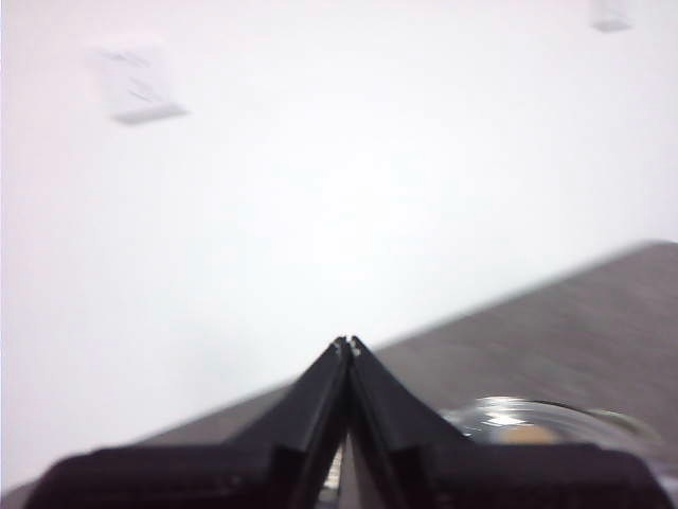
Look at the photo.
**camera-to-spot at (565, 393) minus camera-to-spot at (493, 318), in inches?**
approx. -9.0 inches

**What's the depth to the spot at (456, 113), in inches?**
approx. 33.3 inches

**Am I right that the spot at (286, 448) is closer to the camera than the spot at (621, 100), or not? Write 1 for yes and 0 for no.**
1

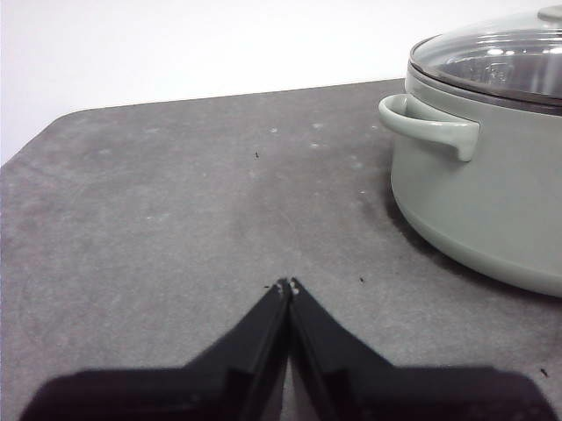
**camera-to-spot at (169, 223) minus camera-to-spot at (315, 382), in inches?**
approx. 12.3 inches

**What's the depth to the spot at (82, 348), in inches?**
approx. 10.5 inches

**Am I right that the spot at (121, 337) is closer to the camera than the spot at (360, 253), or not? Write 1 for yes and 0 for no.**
1

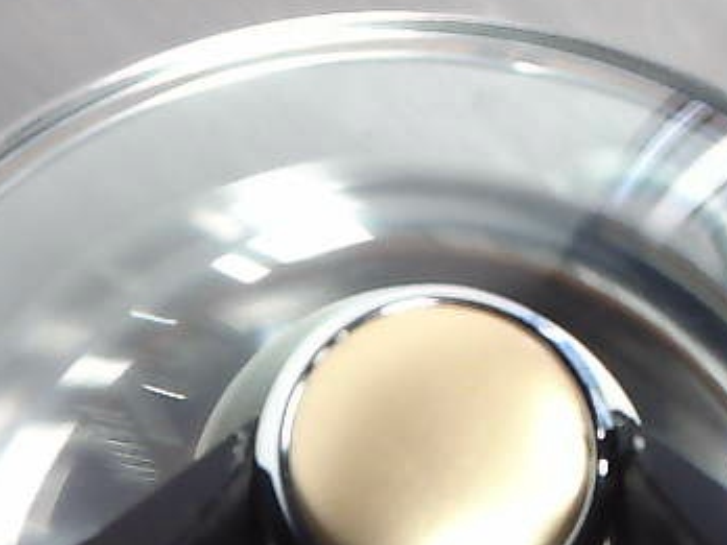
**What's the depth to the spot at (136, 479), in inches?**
approx. 7.3 inches

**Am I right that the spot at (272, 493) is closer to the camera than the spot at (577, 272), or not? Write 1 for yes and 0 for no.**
1

